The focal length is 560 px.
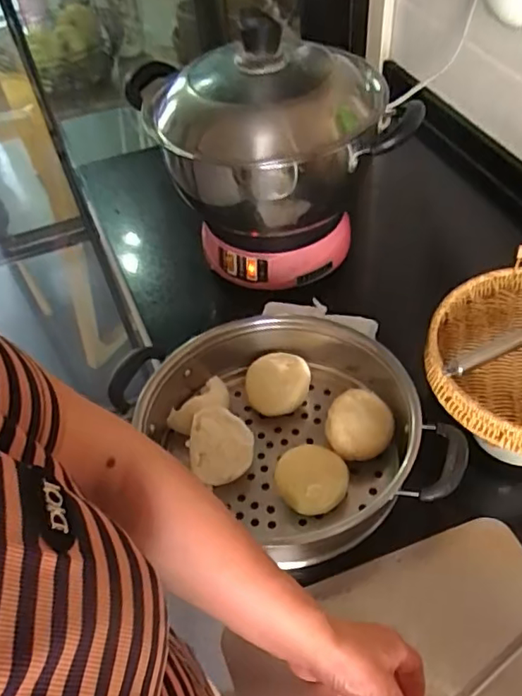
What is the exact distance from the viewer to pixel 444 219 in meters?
1.07

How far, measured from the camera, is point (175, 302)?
1226mm

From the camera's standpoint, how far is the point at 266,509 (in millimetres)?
559

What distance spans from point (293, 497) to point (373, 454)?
9.8cm

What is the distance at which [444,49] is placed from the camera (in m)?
1.02

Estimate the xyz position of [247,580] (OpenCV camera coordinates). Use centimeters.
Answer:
(-0.8, 15.5, 34.6)

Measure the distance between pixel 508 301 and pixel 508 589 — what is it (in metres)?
0.31

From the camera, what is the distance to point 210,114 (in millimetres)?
643

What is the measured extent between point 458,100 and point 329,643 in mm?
872

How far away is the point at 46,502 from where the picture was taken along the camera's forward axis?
22.8 centimetres

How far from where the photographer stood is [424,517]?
0.63 m

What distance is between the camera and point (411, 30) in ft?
3.45

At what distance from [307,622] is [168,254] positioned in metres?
0.91

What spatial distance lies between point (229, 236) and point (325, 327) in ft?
0.61

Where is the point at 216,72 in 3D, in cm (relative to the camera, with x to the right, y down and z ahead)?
(-4.4, -28.9, 70.6)

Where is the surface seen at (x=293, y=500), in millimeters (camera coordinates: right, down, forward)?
(33, 154, 528)

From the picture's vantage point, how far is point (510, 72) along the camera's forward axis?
85.1 centimetres

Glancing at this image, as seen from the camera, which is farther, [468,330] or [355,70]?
[355,70]

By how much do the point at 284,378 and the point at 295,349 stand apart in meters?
0.05
